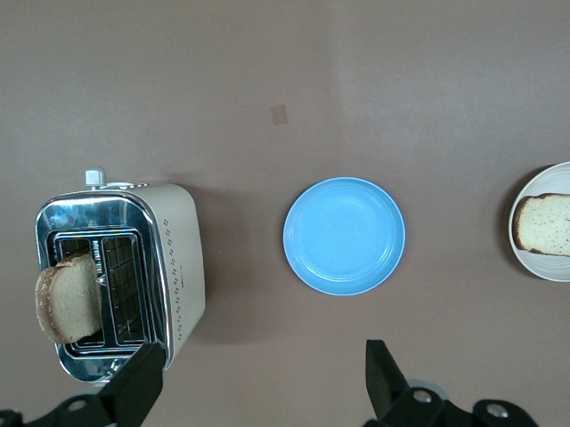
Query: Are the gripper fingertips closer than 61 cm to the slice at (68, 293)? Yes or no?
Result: yes
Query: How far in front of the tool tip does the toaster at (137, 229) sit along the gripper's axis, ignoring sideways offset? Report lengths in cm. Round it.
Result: 25
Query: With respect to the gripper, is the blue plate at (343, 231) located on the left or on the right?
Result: right
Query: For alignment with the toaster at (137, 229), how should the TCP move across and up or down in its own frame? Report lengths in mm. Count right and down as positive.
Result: -168, -27
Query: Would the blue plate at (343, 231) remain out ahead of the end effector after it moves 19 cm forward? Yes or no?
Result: yes
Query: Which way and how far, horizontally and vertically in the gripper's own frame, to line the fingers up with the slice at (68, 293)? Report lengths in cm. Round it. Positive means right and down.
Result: -25, 5
